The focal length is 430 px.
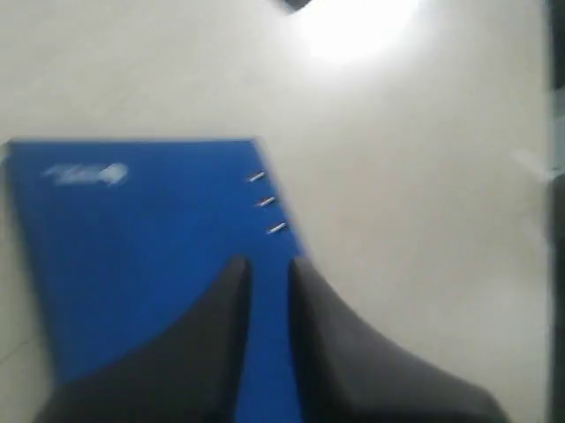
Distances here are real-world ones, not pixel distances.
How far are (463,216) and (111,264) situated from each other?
0.318m

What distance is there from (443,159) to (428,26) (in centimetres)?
21.2

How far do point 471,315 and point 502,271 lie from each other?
0.070 m

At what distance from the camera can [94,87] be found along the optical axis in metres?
0.288

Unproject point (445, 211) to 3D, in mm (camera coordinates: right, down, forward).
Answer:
(150, 17, 399)

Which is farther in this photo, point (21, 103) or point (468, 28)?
point (468, 28)

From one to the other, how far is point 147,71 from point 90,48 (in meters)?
0.039

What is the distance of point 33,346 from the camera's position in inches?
7.95

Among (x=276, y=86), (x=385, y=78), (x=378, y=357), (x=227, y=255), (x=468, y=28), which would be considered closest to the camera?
(x=378, y=357)

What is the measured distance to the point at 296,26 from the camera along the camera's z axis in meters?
0.424

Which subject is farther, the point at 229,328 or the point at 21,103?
the point at 21,103

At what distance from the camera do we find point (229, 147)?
0.302m

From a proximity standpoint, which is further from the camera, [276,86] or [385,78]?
[385,78]

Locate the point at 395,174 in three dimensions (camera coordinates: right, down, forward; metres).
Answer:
(0.103, -0.016, 0.390)

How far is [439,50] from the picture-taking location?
53.6 centimetres

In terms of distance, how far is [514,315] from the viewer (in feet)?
1.238

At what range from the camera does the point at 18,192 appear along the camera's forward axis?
214 millimetres

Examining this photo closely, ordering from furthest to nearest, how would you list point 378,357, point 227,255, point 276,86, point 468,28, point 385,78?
point 468,28, point 385,78, point 276,86, point 227,255, point 378,357

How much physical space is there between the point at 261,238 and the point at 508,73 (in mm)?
496

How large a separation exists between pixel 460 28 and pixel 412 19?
9.4 cm

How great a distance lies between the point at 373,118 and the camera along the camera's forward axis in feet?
1.359

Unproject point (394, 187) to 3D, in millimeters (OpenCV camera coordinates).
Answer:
(99, -4, 381)

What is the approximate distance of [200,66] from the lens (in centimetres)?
34.1
